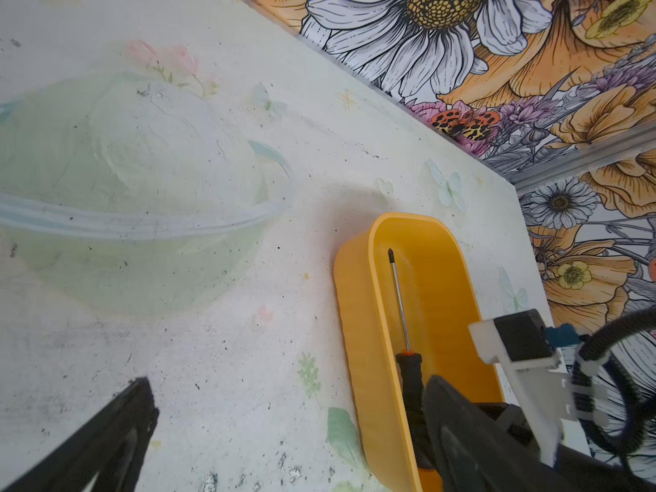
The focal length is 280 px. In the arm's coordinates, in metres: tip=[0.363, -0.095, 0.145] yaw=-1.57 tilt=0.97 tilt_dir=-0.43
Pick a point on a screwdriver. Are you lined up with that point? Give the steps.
Screwdriver: pixel (408, 359)
Going straight down, the gripper lands at: (191, 376)
Error right in the picture: about 0.202 m
Error up in the picture: about 0.009 m
Picture right, in the arm's axes = (cos(yaw), sin(yaw)) = (cos(-1.57), sin(-1.57)) = (0.001, -1.000)
Picture up, in the arm's axes = (-sin(yaw), cos(yaw)) = (1.000, 0.001)
Move = error right * picture right + error up * picture up = 0.202 * (0.001, -1.000) + 0.009 * (1.000, 0.001) = (0.009, -0.202) m
New position = tip + move = (0.363, -0.095) + (0.009, -0.202) = (0.372, -0.297) m
Length of the move = sqrt(0.009^2 + (-0.202)^2) = 0.202 m
Lined up (within 0.02 m)? 0.202 >= 0.02, so no
